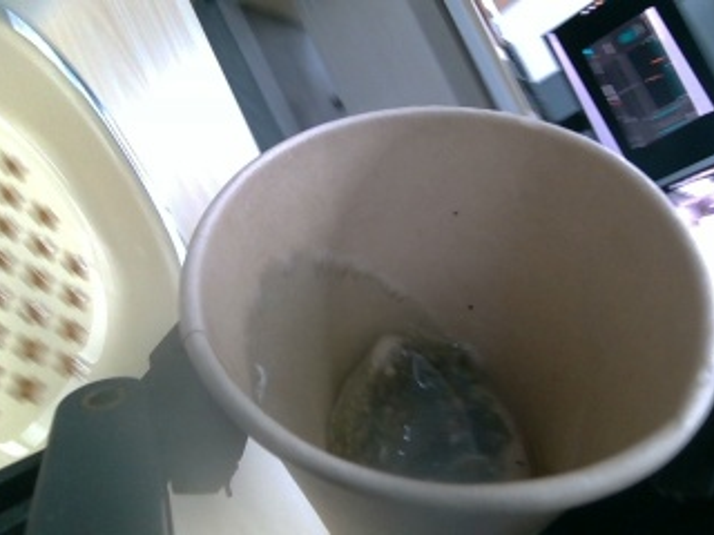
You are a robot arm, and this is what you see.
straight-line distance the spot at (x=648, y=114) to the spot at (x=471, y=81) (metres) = 0.53
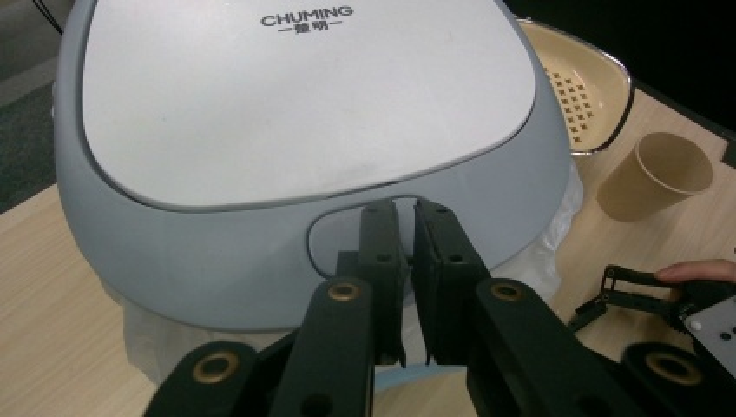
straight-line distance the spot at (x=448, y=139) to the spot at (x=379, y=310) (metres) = 0.07
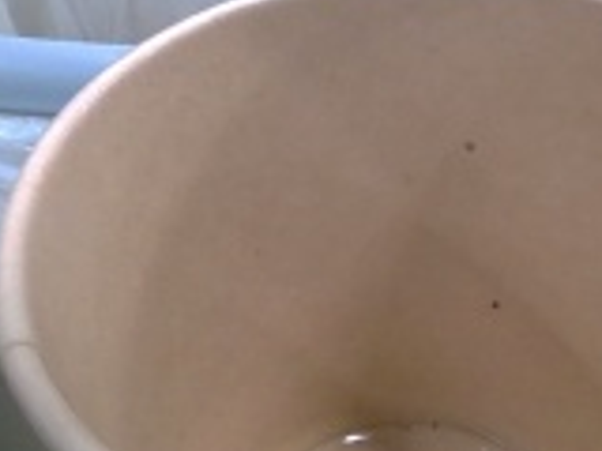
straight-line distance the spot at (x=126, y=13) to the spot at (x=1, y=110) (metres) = 0.21
